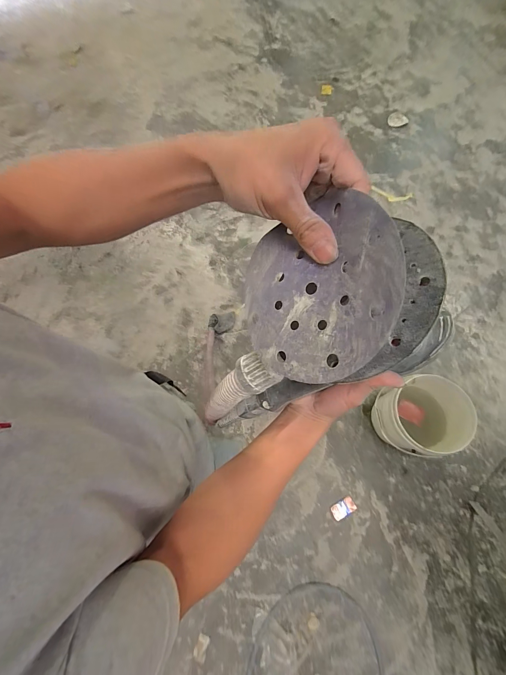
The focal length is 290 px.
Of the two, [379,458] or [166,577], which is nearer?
[166,577]

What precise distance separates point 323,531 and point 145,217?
4.706 feet

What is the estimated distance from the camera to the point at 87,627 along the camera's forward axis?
0.18 meters

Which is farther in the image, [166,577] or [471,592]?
[471,592]

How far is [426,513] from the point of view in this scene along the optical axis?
1.28m

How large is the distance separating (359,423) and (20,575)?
1.43m

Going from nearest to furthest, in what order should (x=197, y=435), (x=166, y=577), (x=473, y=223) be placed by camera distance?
(x=166, y=577) → (x=197, y=435) → (x=473, y=223)

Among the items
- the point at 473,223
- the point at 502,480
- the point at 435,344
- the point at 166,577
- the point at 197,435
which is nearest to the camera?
the point at 166,577

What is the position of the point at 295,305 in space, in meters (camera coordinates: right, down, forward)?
(0.035, -0.026, 0.237)

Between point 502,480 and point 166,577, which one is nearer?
point 166,577

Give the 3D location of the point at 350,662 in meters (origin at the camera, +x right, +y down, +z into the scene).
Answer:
(0.377, 1.258, 1.120)

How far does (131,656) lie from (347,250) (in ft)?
1.02

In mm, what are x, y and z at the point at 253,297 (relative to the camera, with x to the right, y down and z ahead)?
(0, -37, 268)

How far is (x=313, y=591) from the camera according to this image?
1.19 metres

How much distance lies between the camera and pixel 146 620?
0.21 m

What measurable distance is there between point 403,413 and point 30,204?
141.1 cm

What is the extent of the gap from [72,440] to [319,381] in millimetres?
197

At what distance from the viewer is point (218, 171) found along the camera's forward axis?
0.22 meters

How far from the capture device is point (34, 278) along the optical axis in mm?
1774

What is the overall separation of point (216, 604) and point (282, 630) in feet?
0.92

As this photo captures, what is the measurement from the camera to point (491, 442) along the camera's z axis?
1373 mm

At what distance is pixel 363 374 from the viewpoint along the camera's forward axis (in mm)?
210

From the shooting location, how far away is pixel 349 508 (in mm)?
1288
